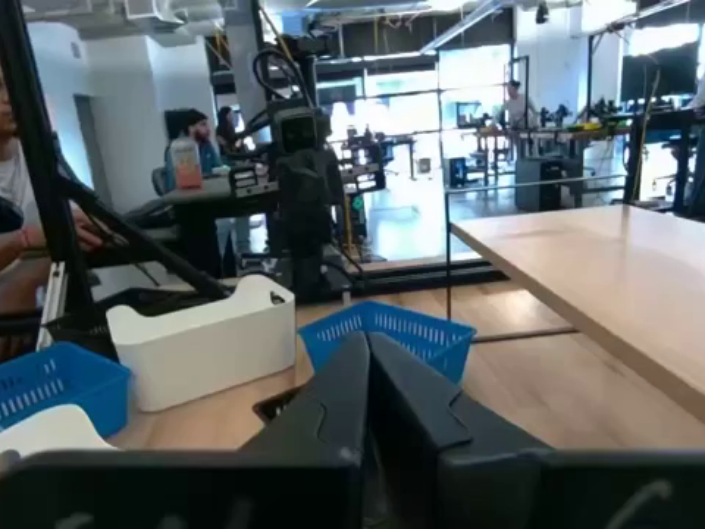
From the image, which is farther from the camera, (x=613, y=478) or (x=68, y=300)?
(x=68, y=300)

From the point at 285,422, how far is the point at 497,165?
12.878ft

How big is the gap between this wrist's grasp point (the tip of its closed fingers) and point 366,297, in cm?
64.0

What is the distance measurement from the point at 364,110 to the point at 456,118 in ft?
2.482

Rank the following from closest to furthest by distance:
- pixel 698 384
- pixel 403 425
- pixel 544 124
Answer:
1. pixel 403 425
2. pixel 698 384
3. pixel 544 124

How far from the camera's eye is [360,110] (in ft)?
12.410

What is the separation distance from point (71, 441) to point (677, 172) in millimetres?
3685

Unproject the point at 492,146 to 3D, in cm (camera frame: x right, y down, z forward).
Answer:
(110.0, -93.2, 383.0)

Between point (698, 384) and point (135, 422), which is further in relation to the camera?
point (135, 422)

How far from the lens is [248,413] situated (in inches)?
18.11

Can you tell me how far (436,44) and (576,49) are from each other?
1064mm

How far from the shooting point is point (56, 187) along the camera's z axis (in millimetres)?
640

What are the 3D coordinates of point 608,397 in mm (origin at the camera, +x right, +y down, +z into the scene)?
(233, 121, 444)

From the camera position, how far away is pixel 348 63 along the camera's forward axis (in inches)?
150.00

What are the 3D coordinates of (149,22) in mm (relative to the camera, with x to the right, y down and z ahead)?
(-1645, -1953, 3760)

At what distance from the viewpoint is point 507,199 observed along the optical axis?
343.0 cm

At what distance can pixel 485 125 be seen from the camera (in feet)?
12.576

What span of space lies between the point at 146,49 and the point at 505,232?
14.139 ft

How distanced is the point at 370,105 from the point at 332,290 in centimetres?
332.1

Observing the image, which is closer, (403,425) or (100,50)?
(403,425)

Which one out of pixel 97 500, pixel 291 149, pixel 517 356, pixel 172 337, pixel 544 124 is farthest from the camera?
pixel 544 124

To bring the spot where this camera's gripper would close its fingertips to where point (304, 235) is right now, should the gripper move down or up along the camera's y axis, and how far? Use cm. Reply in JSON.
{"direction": "up", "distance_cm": 6.3}

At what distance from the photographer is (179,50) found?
3978mm

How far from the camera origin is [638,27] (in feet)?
11.450

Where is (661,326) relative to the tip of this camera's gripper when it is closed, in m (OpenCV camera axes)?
(0.157, 0.013, 0.147)

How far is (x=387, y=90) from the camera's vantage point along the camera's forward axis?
3.864m

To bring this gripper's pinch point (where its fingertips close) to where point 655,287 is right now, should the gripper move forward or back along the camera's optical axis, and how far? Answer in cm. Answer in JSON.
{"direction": "forward", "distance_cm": 20.1}
